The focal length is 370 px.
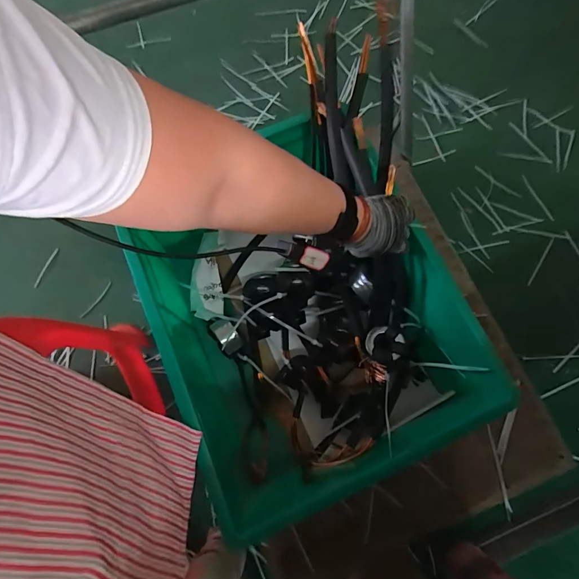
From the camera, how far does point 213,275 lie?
695 mm

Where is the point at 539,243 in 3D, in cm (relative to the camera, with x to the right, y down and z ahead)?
(61.1, -11.3, 91.6)

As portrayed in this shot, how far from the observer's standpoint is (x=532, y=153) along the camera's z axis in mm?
1008

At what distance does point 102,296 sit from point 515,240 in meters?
1.026

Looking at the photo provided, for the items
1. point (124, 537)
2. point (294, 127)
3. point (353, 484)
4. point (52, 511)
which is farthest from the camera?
point (294, 127)

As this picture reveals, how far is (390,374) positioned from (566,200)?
2.853ft

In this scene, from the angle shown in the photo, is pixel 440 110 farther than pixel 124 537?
Yes

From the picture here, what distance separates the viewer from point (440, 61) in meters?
1.061

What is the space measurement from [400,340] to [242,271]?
33.7 cm

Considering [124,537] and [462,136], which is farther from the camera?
[462,136]

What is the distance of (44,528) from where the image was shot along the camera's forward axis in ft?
0.943

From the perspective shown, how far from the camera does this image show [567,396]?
837 millimetres

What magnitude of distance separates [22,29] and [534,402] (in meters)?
0.852

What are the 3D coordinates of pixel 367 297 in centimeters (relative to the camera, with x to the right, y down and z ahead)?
(13.4, 1.3, 64.5)

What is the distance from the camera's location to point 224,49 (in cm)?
118.3

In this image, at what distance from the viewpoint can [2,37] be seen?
13.9 cm

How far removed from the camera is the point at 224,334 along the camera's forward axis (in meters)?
0.659

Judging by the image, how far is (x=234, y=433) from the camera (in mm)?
596

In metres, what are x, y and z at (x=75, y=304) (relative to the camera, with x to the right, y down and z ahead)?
(-0.529, 0.036, 0.927)

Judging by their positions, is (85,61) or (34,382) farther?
(34,382)

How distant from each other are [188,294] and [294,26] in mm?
1014

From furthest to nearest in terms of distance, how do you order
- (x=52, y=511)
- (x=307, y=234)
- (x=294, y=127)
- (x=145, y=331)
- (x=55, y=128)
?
(x=145, y=331), (x=294, y=127), (x=307, y=234), (x=52, y=511), (x=55, y=128)

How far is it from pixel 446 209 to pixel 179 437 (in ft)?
2.799
